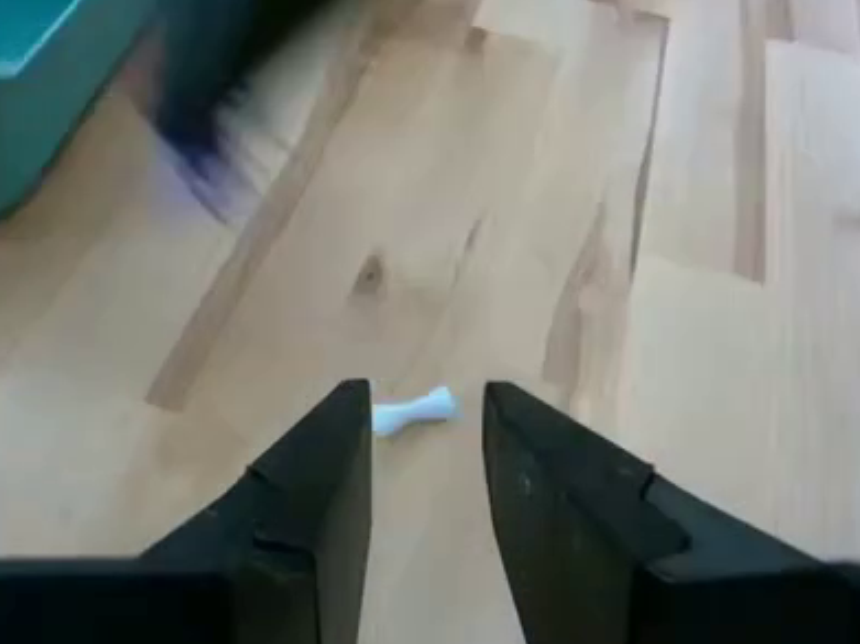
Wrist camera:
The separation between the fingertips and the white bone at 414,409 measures four inches.
